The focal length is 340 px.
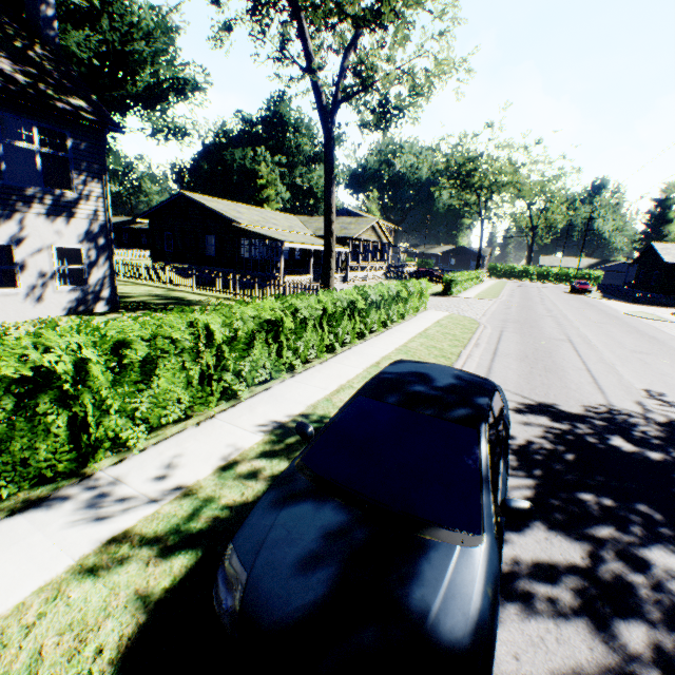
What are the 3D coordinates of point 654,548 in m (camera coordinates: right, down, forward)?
(3.63, 2.42, 3.86)

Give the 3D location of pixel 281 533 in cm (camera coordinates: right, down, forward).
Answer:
(-41, 143, 247)

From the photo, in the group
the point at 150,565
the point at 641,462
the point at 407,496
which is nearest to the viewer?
the point at 407,496

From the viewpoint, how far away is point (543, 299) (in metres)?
33.2

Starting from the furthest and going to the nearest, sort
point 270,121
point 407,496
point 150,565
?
point 270,121 → point 150,565 → point 407,496

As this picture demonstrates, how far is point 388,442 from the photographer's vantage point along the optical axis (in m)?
3.11

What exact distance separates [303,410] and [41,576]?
3.96 m

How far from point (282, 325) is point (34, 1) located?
57.2 feet

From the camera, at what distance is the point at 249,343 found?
675 centimetres

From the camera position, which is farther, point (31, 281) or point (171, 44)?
point (171, 44)

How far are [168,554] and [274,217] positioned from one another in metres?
33.1

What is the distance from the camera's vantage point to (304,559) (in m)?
2.28

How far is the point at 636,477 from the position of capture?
520 cm

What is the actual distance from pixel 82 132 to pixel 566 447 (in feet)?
56.2

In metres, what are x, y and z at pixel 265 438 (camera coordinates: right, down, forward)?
(-1.14, 1.59, 5.32)

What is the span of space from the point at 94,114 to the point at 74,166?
2.09m

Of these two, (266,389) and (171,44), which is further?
(171,44)

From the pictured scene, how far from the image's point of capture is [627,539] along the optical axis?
397 cm

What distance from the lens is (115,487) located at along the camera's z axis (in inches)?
159

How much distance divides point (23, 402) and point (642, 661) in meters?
6.18

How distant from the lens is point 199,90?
1754 inches

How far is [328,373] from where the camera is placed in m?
8.34

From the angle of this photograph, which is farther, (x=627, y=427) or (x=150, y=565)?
(x=627, y=427)
